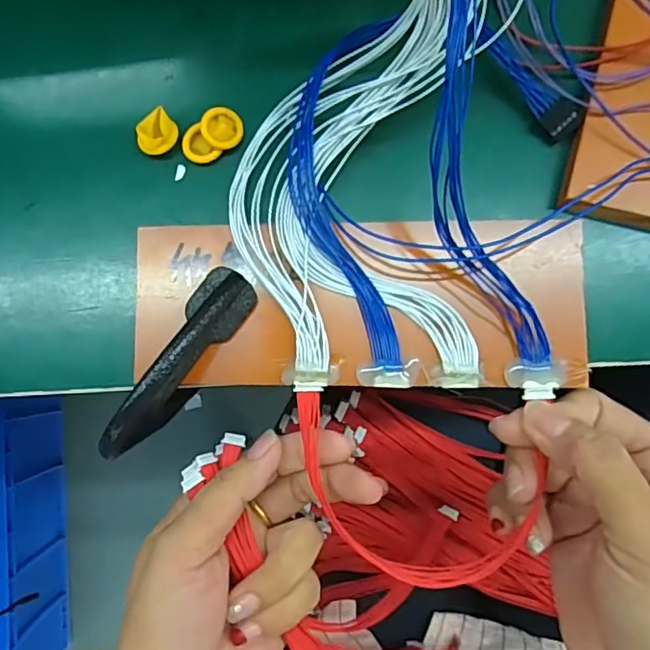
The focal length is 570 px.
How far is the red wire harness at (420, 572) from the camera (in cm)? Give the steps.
Edge pixels: (297, 418), (544, 487)
Real size ≈ 11.3 cm
Apparent size = sqrt((544 - 297)^2 + (487 - 418)^2) = 256 px
Depth = focal length * real size / apparent size = 570 * 11.3 / 256 = 25.2 cm
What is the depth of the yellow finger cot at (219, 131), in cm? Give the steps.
Edge pixels: (200, 128), (244, 128)
Real size ≈ 2.1 cm
Apparent size = 244 - 200 = 44 px
Depth = focal length * real size / apparent size = 570 * 2.1 / 44 = 27.2 cm
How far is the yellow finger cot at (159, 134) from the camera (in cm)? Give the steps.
Edge pixels: (139, 148), (173, 120)
Real size ≈ 2.2 cm
Apparent size = sqrt((173 - 139)^2 + (148 - 120)^2) = 44 px
Depth = focal length * real size / apparent size = 570 * 2.2 / 44 = 28.5 cm
